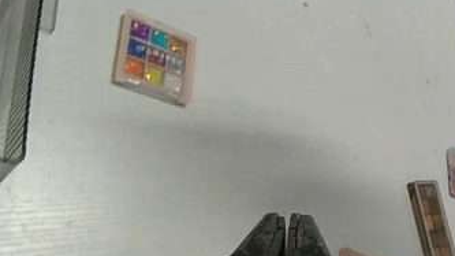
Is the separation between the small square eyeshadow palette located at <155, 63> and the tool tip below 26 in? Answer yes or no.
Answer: Yes
